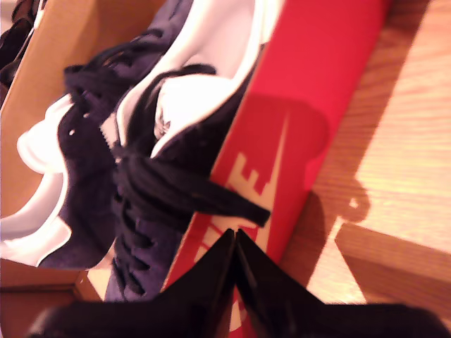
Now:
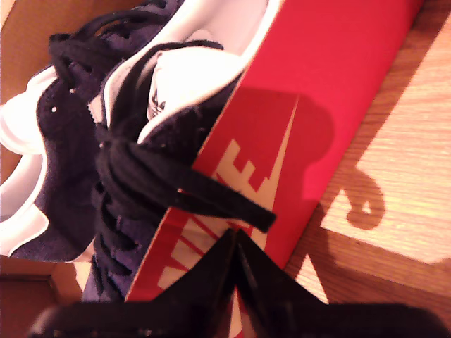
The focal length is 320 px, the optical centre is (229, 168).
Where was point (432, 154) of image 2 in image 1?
[413, 139]
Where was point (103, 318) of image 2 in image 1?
on the gripper
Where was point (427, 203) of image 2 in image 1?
[410, 181]
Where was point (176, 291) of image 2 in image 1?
on the gripper
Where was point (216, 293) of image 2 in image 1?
on the gripper
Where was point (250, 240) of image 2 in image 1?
on the gripper
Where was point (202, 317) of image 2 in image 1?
on the gripper
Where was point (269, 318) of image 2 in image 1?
on the gripper
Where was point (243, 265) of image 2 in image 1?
on the gripper
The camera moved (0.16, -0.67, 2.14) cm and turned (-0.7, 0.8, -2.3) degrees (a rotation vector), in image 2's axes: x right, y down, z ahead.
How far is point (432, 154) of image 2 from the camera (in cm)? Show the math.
Match in image 1: (413, 139)
Lens distortion: small
With the camera's turn undone = (413, 139) rotated by (0.7, -0.8, 2.3) degrees = (408, 143)
Parallax in x = 408 - 432 = -24 px
Pixels from centre = 408 - 229 = 179 px
Depth = (focal length * move right - pixels from centre * move ahead) / parallax = (320 * 0.16 - 179 * 2.14) / (-24) = (51.2 - 383.06) / (-24) = -331.86 / (-24) = 13.8 cm
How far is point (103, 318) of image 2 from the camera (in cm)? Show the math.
Match in image 1: it moves with the camera, so can't triangulate
Depth ~ 5.4 cm
